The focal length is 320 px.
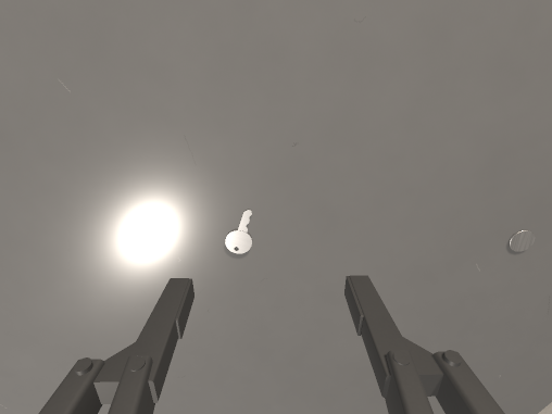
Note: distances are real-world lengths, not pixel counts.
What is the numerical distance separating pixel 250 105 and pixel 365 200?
117 mm

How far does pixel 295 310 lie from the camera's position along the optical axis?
0.302 metres

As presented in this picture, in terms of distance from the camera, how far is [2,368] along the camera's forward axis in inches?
12.77

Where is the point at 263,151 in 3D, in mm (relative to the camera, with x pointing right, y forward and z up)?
(-10, 239, 42)

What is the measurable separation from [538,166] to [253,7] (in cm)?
24.4

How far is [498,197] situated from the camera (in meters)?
0.259

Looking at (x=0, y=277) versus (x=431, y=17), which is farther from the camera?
(x=0, y=277)

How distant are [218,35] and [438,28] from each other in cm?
14.4

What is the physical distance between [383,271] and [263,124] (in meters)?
0.167

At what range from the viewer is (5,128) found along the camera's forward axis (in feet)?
0.748

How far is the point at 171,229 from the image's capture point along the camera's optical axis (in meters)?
0.264

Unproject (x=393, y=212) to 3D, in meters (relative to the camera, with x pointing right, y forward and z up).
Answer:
(0.097, 0.262, -0.005)

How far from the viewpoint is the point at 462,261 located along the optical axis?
0.930ft

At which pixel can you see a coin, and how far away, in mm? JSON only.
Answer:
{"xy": [522, 240], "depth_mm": 274}

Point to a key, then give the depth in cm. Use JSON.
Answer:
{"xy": [240, 235], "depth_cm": 26.4}

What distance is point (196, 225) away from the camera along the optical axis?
0.263m

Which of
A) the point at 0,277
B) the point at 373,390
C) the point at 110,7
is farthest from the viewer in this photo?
the point at 373,390

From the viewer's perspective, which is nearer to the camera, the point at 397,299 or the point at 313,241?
the point at 313,241

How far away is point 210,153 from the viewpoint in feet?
0.784
